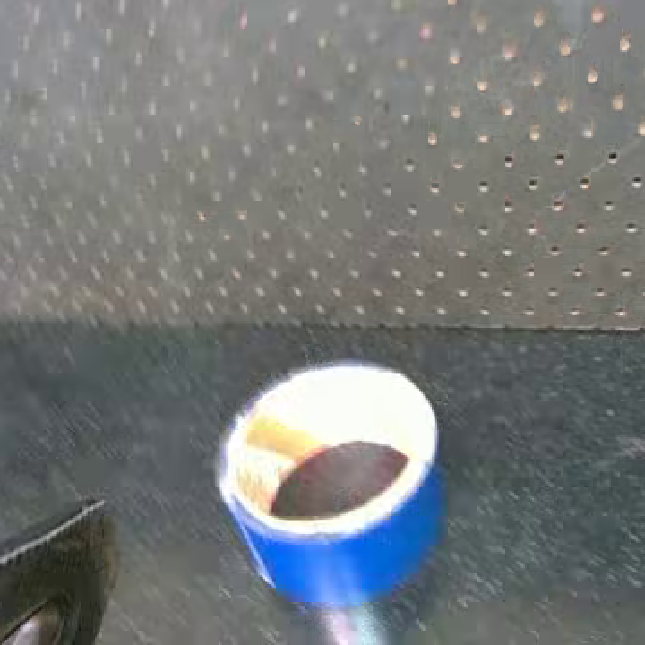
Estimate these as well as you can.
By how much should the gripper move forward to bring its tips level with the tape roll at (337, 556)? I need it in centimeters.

7.4 cm in the pointing direction.

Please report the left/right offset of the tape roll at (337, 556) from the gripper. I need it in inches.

Something like 0.8 in to the left.

